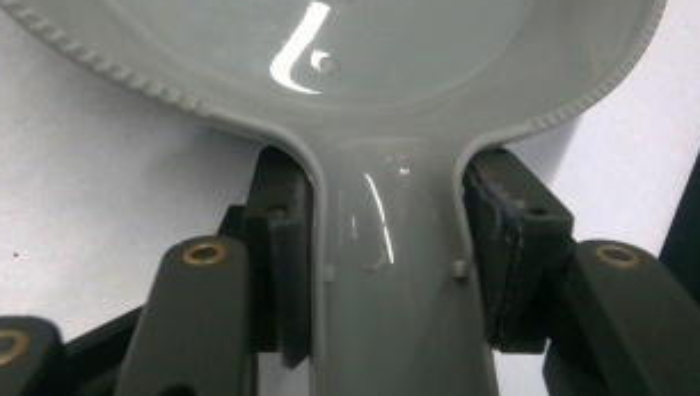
By my estimate, point column 552, row 369 is 82 millimetres from the camera.
The photo places point column 378, row 266 at a depth of 90 millimetres.
Point column 293, row 40 is more remote from the camera than point column 341, row 227 by 28 millimetres.
Going straight from point column 341, row 227 to point column 207, row 140 covers 45 millimetres.
The depth of point column 207, row 140 is 117 millimetres.
From where the picture was taken, point column 126, row 383 is about 53 millimetres away.
The segment joining point column 126, row 383 and point column 293, row 40 has a length of 90 millimetres.
